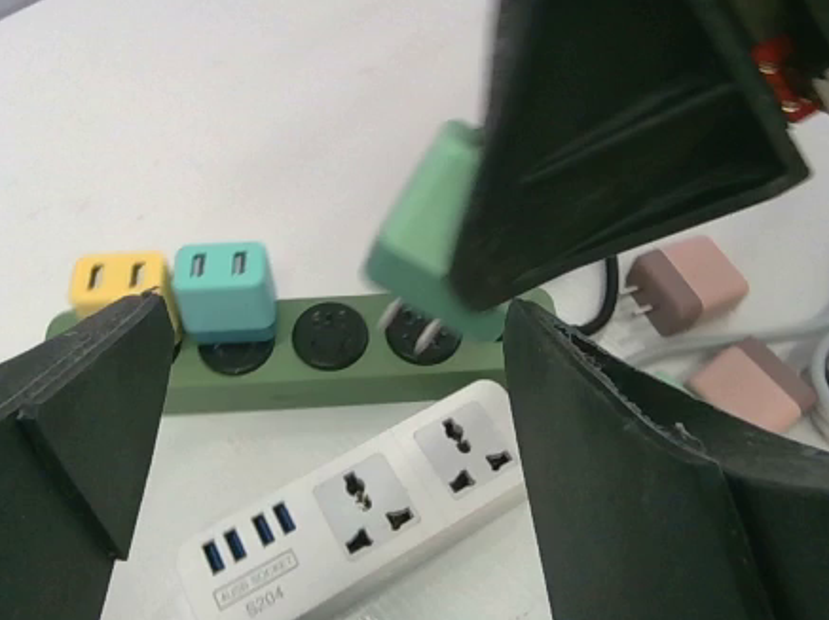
If the teal charger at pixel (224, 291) were pushed to the left in the image, would it end up nearer the photo's centre?
no
Someone behind the camera is looking at the teal charger. Which way should they turn their head to see the teal plug at pixel (414, 247), left or right?
right
Suppose you stand behind the camera facing the same way. Which shoulder, right or left, is the yellow plug at pixel (103, 277) farther from?
right
When painting this scene from back to front, would the teal plug at pixel (414, 247) be painted after the teal charger?
yes
In standard pixel coordinates, does the green power strip have a smaller x-coordinate than the yellow plug at pixel (103, 277)?
no
If a point cloud filter discards everything nearer than a cutoff distance, which of the teal plug at pixel (414, 247) or the teal charger could survive while the other is cut?
the teal charger
